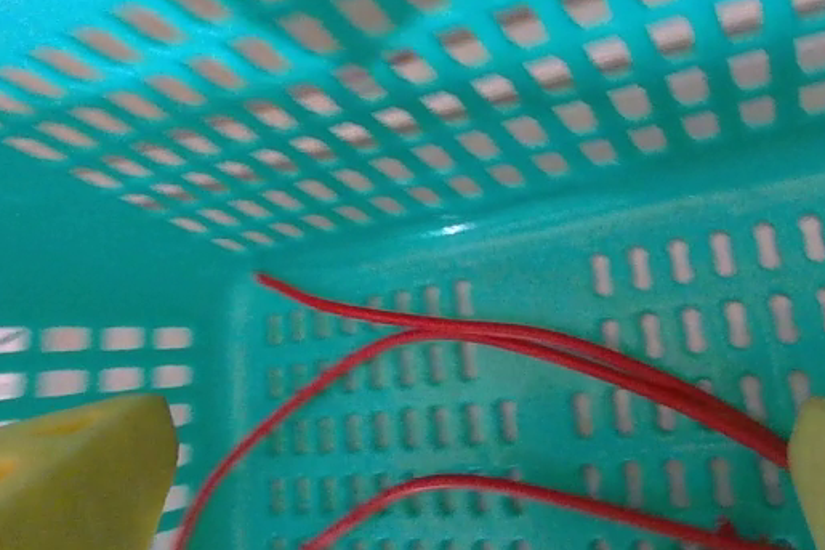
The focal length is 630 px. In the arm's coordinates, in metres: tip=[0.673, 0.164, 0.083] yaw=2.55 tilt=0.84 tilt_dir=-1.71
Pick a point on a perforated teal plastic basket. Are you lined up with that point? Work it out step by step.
Perforated teal plastic basket: at (631, 84)
Where the gripper would land if lowered vertically: (586, 411)
Offset right in the picture ≈ 0.022 m
Offset up in the picture ≈ 0.058 m
Picture right, in the arm's axes = (cos(yaw), sin(yaw)) = (cos(2.55), sin(2.55)) = (-0.830, 0.558)
Picture up, in the arm's axes = (-sin(yaw), cos(yaw)) = (-0.558, -0.830)
Move = offset right × picture right + offset up × picture up = 0.022 × (-0.830, 0.558) + 0.058 × (-0.558, -0.830) = (-0.051, -0.036) m
New position = tip + move = (0.673, 0.164) + (-0.051, -0.036) = (0.622, 0.128) m
Length of the move = √((-0.051)² + (-0.036)²) = 0.062 m
Lined up (within 0.02 m)? 0.062 ≥ 0.02, so no
